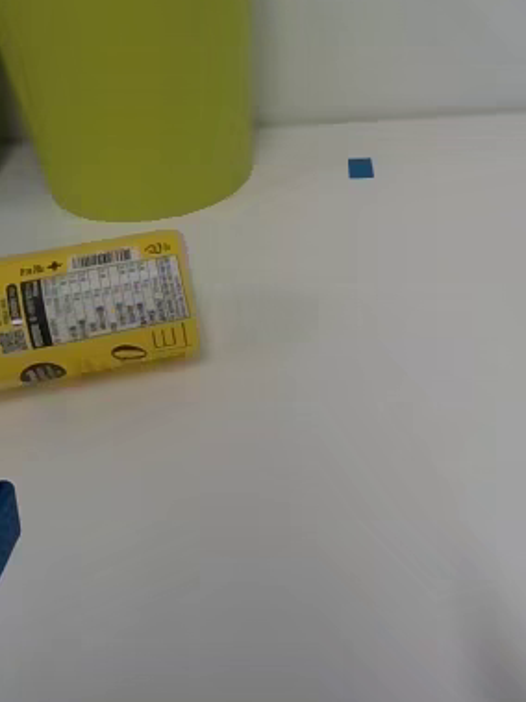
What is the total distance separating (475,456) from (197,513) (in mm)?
118

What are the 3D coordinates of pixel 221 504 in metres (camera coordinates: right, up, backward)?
(-0.017, -0.062, -0.302)

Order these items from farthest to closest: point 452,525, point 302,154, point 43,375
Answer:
point 302,154 > point 43,375 > point 452,525

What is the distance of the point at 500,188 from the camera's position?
0.514 m

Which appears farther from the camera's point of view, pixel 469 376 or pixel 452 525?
pixel 469 376

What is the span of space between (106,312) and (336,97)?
15.02 inches

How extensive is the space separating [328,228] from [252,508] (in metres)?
0.239

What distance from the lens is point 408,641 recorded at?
9.75 inches

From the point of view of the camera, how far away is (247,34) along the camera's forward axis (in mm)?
498

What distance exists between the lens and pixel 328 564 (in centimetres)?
27.5

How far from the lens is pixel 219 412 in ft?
1.136

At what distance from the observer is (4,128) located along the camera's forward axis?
0.637 metres

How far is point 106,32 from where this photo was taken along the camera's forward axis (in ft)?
1.371

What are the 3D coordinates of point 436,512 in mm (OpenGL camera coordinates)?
(68, -63, -289)

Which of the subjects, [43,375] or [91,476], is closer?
[91,476]

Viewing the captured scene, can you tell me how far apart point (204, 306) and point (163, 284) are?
0.255 ft

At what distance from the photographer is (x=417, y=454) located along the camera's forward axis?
0.315 metres

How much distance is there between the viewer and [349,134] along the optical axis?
0.618 metres

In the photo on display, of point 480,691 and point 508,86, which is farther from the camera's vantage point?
point 508,86

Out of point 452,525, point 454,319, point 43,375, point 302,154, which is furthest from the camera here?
point 302,154

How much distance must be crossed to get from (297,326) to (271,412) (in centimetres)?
6.8

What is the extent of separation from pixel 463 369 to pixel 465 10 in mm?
374

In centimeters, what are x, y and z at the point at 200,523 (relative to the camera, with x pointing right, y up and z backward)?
(-2.4, -6.7, -29.5)
